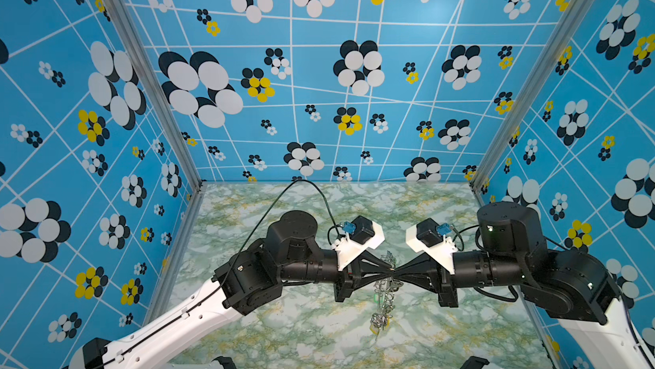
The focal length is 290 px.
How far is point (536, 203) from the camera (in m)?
0.932
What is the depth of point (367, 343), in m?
0.828
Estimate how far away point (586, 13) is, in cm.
74.9
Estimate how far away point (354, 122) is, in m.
1.053
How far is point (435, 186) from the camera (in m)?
1.211
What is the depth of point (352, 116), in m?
1.036
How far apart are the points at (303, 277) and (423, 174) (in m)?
0.932
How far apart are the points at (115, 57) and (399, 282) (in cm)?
89.8
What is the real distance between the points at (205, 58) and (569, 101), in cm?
104.2
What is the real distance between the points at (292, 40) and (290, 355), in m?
0.894
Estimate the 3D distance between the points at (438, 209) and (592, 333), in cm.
80.1
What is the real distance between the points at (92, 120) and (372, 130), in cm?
83.2
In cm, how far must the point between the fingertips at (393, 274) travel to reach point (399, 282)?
2.2
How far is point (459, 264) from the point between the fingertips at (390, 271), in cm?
11.4
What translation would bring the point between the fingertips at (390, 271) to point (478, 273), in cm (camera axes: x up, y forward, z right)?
1.4, -8.0, 11.3
